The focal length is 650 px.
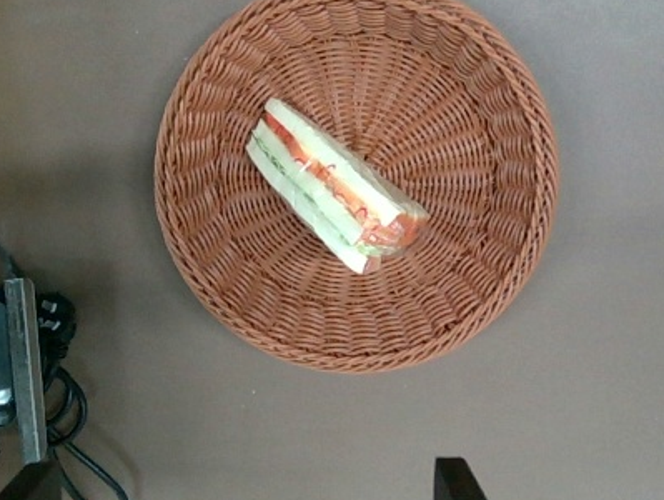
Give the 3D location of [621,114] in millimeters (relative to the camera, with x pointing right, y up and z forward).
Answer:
(228, 107, 499)

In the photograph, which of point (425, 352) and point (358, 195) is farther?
point (425, 352)

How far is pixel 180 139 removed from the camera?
0.47 m

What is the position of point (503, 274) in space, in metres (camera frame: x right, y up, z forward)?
(0.130, -0.018, 0.488)

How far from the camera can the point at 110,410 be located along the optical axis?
1.946 ft

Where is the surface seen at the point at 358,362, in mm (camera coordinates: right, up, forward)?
(21, -87, 510)

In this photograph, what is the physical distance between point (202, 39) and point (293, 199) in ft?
0.52

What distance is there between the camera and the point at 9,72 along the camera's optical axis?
1.669 ft

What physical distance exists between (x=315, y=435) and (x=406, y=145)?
0.28 meters

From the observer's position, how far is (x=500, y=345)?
0.56m

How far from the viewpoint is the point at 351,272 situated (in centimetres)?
53.1

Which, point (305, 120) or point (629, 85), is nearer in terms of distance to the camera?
point (305, 120)

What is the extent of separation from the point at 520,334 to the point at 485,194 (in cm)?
13.1

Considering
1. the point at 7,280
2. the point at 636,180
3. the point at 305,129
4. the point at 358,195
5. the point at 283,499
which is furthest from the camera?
the point at 283,499

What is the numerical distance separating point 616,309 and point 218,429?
36.4 centimetres

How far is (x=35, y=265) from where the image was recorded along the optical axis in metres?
0.56

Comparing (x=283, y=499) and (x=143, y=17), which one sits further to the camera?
(x=283, y=499)

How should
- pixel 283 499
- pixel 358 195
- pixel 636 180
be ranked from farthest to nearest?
1. pixel 283 499
2. pixel 636 180
3. pixel 358 195

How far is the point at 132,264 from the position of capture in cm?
55.1

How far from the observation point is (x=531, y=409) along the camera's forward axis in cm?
57.6

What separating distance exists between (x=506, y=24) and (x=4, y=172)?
1.384 ft

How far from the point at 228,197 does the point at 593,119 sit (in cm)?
29.5

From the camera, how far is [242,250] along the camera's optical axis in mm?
527
